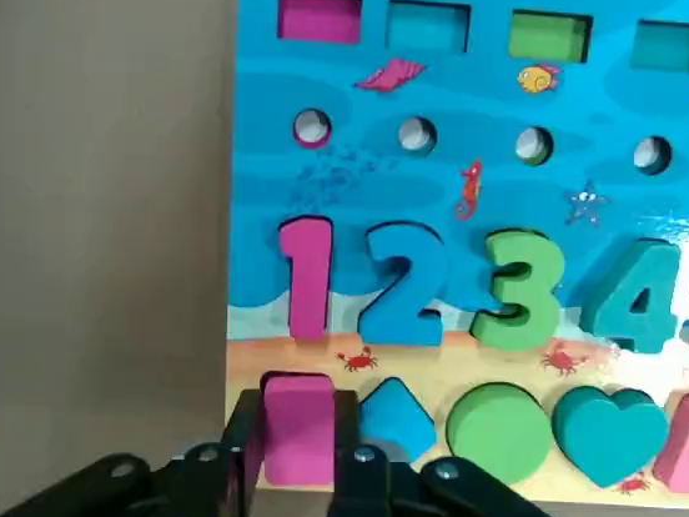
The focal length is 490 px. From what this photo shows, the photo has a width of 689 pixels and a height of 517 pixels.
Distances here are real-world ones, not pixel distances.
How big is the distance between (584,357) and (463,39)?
11.1 cm

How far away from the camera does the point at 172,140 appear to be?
149 mm

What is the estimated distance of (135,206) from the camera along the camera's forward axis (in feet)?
0.497

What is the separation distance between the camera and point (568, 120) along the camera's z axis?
151 millimetres

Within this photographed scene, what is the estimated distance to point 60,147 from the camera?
0.147 m

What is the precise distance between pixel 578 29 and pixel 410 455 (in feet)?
0.476

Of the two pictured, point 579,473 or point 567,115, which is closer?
point 567,115

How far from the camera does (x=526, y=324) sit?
0.508 ft

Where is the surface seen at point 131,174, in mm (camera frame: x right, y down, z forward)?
(-67, -27, 150)

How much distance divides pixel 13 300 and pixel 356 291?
113mm

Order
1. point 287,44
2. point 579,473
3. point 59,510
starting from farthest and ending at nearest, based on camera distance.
point 579,473, point 287,44, point 59,510

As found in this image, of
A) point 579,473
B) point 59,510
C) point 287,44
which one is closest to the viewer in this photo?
point 59,510

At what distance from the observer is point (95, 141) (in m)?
0.147

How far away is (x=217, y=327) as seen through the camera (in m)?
0.160

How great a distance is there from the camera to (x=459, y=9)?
146 millimetres

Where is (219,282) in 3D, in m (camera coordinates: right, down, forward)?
(-0.041, 0.008, 0.157)

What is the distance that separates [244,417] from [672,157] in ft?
0.498

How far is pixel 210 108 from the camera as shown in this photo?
148mm

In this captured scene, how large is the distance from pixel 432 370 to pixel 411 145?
7.4 cm

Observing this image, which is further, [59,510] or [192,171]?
[192,171]

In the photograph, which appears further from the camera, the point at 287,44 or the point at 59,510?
the point at 287,44

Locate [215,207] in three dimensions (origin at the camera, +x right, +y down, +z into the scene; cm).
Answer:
(-4.1, -1.6, 15.3)
